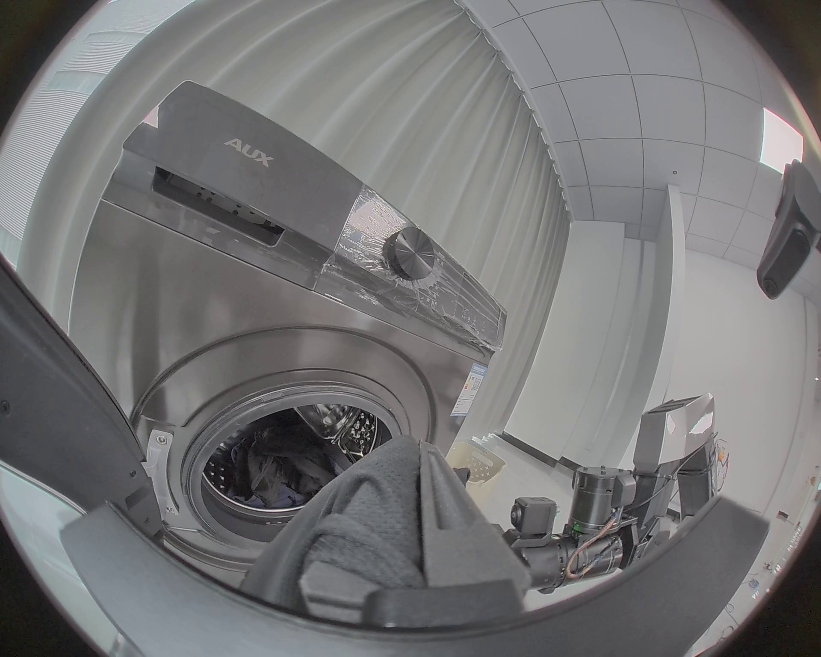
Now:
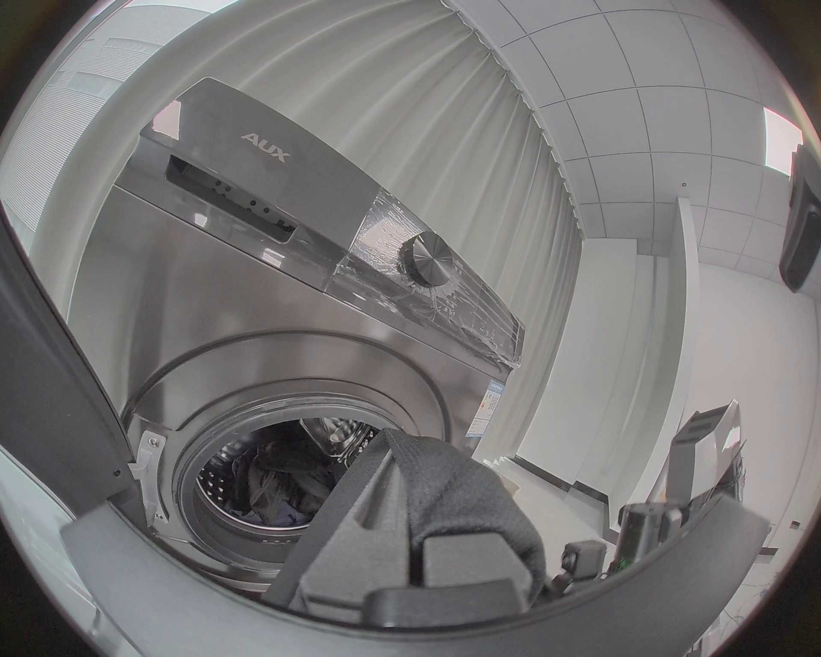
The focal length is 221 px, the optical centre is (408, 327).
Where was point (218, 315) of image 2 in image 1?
[215, 318]
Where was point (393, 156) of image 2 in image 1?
[378, 138]
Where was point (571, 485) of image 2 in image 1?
[557, 461]
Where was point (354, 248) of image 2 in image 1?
[339, 247]
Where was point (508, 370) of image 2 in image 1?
[490, 353]
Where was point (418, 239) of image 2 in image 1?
[401, 235]
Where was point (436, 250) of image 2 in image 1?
[418, 245]
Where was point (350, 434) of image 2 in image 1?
[342, 416]
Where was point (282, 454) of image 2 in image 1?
[279, 439]
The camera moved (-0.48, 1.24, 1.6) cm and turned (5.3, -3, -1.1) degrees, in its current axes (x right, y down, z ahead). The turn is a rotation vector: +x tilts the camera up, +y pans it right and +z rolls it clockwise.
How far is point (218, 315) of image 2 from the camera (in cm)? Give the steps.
Match in image 1: (215, 318)
Lens distortion: too large to triangulate
Depth by eye ≈ 13.7 cm
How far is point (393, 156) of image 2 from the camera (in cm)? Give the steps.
Match in image 1: (378, 138)
Lens distortion: too large to triangulate
Depth by eye ≈ 69.1 cm
